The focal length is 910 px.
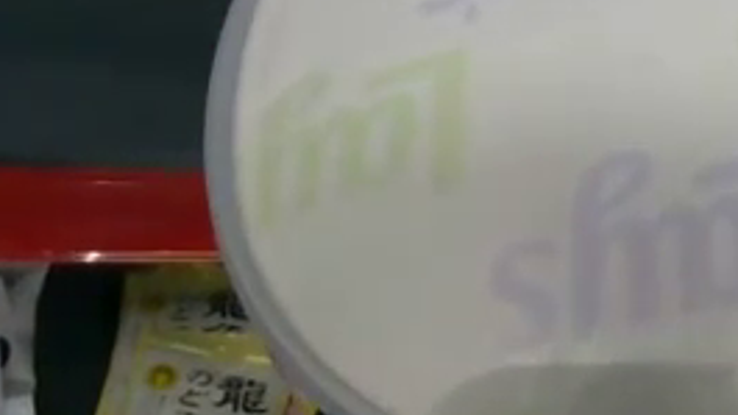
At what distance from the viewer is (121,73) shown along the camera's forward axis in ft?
1.406

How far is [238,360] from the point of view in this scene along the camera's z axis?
0.776m

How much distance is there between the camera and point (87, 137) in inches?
15.58

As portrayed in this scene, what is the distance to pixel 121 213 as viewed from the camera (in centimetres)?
38.8

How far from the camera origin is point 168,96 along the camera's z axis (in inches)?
16.44

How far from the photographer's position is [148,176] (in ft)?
1.259

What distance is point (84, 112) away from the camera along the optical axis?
0.408 metres

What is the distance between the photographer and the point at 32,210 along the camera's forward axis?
1.270 feet

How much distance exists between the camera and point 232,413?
0.743 m
